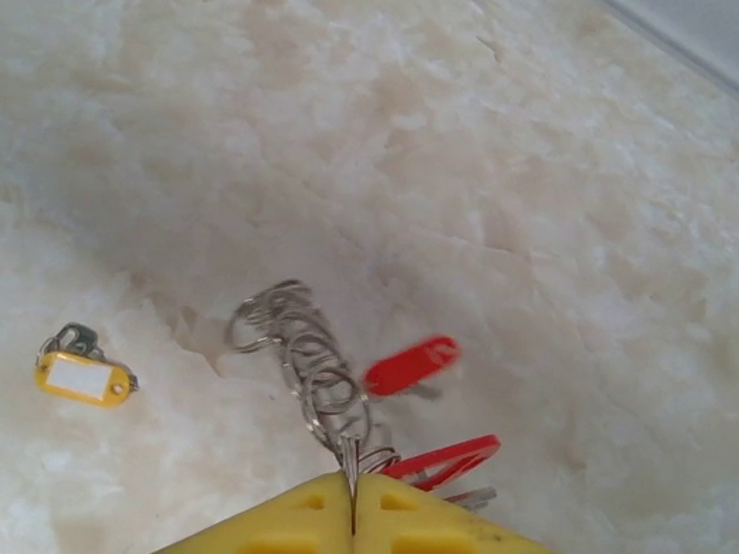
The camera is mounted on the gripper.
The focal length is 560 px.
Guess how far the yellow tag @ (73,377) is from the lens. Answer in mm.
Close to 288 mm.
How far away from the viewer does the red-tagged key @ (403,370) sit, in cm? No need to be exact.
Maybe 32 cm.
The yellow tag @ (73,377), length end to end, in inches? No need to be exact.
My estimate is 2 in.
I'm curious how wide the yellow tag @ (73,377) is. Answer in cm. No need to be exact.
About 2 cm.
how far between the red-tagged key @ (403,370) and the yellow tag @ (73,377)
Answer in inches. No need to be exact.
I'd say 7 in.
